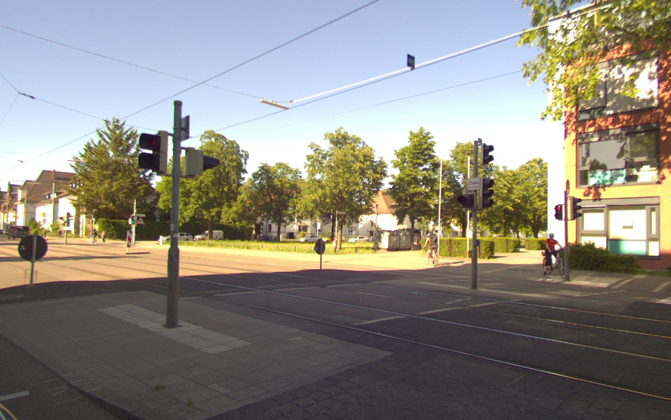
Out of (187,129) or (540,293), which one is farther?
(540,293)

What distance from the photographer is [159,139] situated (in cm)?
569

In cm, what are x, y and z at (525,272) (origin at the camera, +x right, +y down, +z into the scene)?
(827, 266, 1798)

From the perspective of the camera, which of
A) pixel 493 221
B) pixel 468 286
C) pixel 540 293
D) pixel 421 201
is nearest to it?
pixel 540 293

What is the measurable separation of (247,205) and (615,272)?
38.7m

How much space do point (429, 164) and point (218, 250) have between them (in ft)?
66.9

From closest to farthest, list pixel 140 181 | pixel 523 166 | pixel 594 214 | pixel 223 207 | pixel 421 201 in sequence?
pixel 594 214, pixel 421 201, pixel 223 207, pixel 523 166, pixel 140 181

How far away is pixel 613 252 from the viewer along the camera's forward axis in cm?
1768

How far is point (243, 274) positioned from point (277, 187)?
1596 inches

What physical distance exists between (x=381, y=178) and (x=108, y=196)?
42.7 meters

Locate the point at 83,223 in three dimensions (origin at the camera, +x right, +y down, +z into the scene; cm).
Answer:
(-3862, 202, 6194)

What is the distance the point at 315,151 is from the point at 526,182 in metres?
32.2

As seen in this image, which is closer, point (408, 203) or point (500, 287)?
point (500, 287)

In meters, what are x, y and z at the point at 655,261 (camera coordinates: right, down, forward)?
(13.82, 2.16, 17.90)

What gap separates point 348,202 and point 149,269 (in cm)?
1768

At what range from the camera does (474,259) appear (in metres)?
24.6

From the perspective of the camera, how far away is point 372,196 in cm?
3074

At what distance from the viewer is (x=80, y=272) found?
13437 mm

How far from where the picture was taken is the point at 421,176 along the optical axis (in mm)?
35159

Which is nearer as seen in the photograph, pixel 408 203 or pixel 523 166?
pixel 408 203

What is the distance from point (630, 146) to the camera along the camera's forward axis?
2339cm

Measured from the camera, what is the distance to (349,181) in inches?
1144

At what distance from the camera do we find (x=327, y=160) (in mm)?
31221
